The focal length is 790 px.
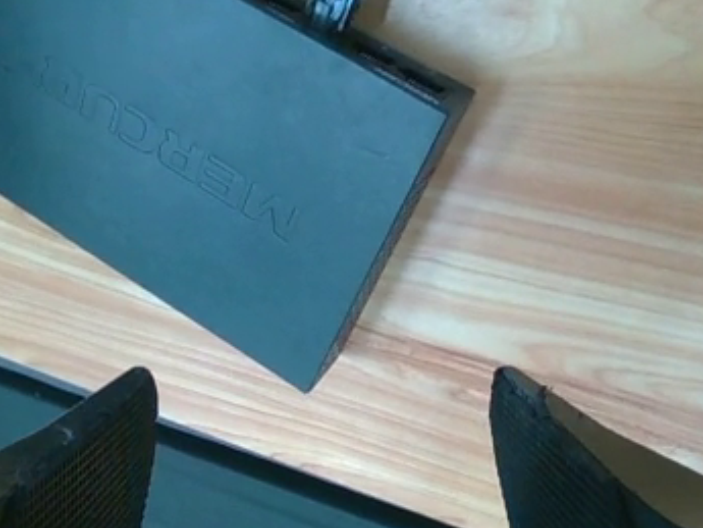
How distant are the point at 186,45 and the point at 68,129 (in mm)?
52

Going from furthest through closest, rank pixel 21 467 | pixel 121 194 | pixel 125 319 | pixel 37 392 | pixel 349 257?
pixel 37 392 > pixel 125 319 > pixel 121 194 > pixel 349 257 > pixel 21 467

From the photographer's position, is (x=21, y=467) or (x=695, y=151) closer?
(x=21, y=467)

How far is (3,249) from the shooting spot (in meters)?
0.306

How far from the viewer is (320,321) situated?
0.228 m

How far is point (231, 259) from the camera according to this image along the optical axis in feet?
0.758

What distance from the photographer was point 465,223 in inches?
8.89

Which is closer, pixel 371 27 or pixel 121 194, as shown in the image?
pixel 371 27

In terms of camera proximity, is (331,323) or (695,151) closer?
(695,151)

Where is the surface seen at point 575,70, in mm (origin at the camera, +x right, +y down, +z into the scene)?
(56, -48, 198)

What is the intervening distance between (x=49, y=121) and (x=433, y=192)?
4.64 inches

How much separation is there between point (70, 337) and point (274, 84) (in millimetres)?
160

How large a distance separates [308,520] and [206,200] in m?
0.136

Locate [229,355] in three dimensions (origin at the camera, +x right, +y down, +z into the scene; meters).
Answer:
(-0.044, 0.033, 0.281)

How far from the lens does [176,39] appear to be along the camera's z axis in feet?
0.689

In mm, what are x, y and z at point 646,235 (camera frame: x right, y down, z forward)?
(77, -7, 207)

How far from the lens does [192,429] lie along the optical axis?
30.8 cm

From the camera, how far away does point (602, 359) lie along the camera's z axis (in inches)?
8.89

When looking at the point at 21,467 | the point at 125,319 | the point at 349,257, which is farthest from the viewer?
the point at 125,319

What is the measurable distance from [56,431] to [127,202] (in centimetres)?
14.1

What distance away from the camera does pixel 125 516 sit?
4.84 inches

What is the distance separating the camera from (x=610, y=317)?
22.0 cm

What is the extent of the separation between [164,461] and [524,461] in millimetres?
221
